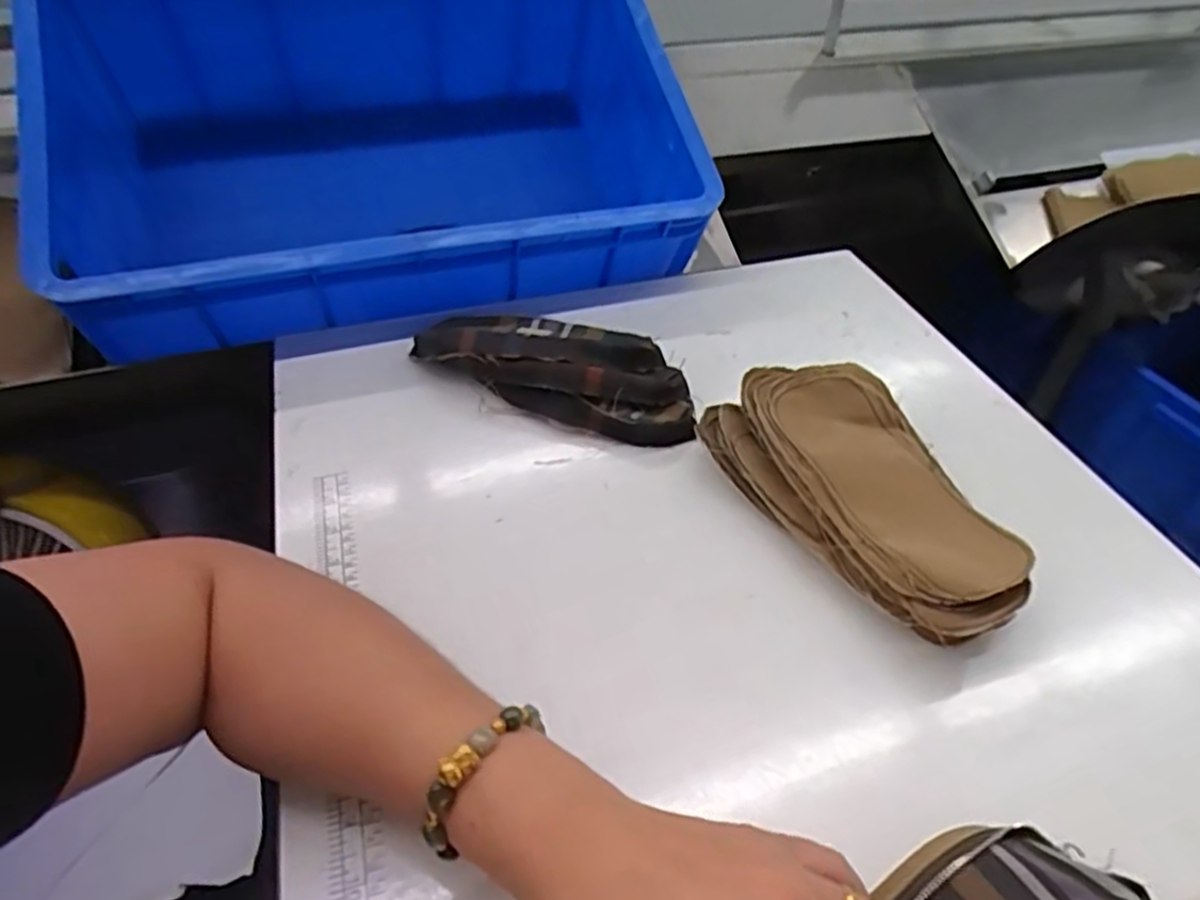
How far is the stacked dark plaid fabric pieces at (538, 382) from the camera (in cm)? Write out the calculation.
Endpoints: (415, 335), (695, 416)
Actual size ~ 21.7 cm
Size in the image = sqrt((695 - 415)**2 + (416 - 335)**2) = 291 px
Focal length ~ 730 px
Depth = focal length * actual size / size in the image = 730 * 21.7 / 291 = 54.4 cm
